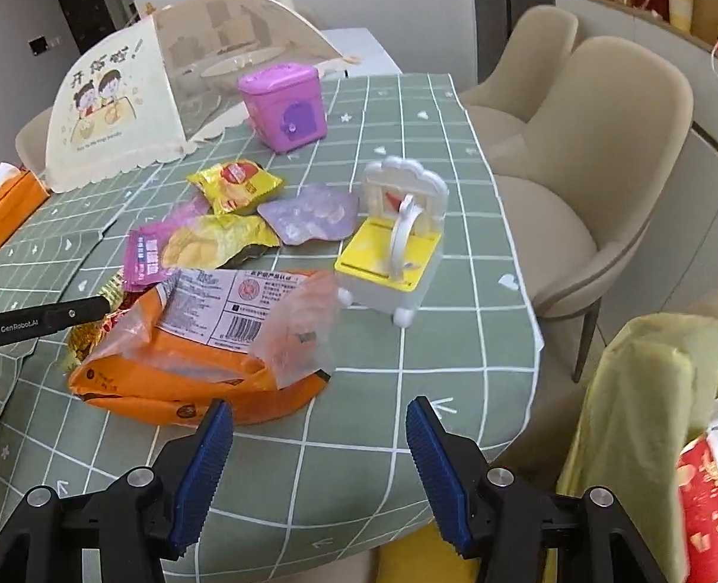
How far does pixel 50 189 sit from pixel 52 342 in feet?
1.478

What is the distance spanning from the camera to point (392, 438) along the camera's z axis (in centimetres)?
18.4

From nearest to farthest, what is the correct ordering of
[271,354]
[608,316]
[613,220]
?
[271,354] < [613,220] < [608,316]

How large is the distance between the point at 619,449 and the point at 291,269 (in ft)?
0.803

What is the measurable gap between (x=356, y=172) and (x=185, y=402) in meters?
0.269

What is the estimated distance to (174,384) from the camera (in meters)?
0.180

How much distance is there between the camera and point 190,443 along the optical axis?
82mm

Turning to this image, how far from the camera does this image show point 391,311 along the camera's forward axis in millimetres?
232

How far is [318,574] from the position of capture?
0.377m

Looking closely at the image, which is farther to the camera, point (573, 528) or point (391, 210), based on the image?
point (391, 210)

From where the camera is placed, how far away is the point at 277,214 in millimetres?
302

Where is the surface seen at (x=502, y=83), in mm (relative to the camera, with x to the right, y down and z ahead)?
(528, -741, 1086)

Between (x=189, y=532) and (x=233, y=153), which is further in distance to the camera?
(x=233, y=153)

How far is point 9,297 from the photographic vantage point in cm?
31.5

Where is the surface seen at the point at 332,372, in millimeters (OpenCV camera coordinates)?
(-15, 48, 214)

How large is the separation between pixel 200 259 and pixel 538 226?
2.440 ft

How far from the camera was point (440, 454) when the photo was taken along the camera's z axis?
0.086 metres

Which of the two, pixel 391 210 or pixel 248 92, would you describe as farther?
pixel 248 92

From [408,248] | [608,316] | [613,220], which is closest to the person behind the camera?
[408,248]

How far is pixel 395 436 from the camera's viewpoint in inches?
7.26

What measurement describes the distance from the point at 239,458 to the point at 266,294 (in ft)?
0.364

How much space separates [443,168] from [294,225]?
0.159 meters

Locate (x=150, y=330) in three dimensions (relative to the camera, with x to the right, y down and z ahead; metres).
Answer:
(-0.131, 0.024, 0.205)
